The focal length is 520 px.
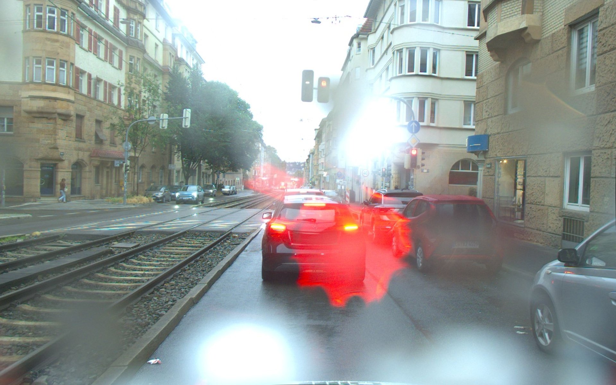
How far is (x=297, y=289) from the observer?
8277mm

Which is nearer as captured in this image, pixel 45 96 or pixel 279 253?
pixel 279 253

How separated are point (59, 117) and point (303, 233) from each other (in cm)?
3175

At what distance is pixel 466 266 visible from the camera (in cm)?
997

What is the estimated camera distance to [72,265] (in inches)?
389

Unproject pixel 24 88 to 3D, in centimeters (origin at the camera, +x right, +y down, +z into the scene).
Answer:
(-1910, -637, 3434)

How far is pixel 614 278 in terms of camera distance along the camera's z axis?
4.13 meters

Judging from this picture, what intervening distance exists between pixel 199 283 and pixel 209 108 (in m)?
50.9

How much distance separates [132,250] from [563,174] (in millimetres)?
10969

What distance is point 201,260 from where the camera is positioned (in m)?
11.4

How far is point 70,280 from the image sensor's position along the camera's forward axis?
8.53 metres

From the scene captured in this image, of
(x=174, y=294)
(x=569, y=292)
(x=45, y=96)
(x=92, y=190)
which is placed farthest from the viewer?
(x=92, y=190)

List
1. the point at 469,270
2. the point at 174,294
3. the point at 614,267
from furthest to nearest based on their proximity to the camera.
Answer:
the point at 469,270 > the point at 174,294 > the point at 614,267

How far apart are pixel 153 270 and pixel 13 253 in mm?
3942

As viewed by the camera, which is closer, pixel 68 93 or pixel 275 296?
pixel 275 296

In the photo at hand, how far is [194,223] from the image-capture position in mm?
20638

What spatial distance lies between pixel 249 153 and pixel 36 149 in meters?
45.0

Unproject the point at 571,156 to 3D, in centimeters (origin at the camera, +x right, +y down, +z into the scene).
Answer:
(676, -81, 1356)

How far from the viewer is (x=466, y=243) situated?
9849 mm

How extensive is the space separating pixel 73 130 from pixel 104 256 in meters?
29.0

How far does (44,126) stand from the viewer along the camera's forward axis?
113ft

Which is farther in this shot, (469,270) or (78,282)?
(469,270)

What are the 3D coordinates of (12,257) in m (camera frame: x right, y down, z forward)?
(-6.67, 1.45, 11.52)
